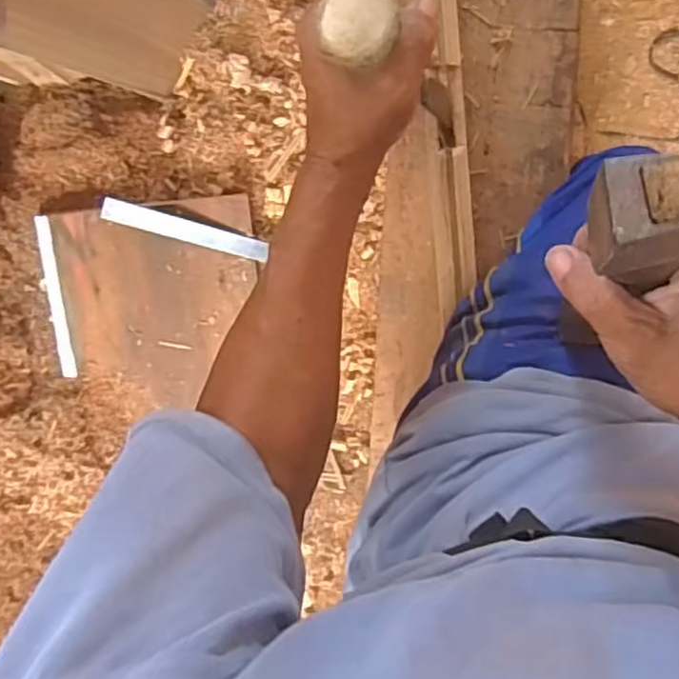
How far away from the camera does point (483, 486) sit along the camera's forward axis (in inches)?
18.29

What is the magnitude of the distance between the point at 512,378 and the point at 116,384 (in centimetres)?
65.3

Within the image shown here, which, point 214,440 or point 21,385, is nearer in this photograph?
point 214,440

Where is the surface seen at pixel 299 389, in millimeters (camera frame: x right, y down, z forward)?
(-22, 27, 426)

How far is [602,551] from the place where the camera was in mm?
359

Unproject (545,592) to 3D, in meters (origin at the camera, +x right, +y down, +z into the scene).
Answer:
(0.094, 0.111, 0.325)

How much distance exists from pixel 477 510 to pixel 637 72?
1040mm

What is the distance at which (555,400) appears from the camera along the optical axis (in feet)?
1.643

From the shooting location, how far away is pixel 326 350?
0.446 meters

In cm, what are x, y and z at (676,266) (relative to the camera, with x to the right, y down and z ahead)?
(16.8, -3.6, 32.9)

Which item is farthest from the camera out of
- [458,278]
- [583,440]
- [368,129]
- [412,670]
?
[458,278]

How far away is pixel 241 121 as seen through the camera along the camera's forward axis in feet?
3.169

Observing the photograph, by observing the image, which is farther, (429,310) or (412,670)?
(429,310)

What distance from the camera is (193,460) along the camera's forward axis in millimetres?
388

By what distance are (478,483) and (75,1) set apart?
716mm

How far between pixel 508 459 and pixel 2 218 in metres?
0.740

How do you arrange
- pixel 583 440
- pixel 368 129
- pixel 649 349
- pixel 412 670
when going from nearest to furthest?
1. pixel 412 670
2. pixel 649 349
3. pixel 368 129
4. pixel 583 440

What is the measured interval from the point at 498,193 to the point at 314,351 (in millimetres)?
307

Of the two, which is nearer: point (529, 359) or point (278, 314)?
point (278, 314)

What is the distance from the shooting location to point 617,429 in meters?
0.504

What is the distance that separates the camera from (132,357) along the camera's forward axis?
0.998m

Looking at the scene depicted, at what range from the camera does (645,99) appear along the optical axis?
1179mm

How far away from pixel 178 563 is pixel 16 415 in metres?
0.718
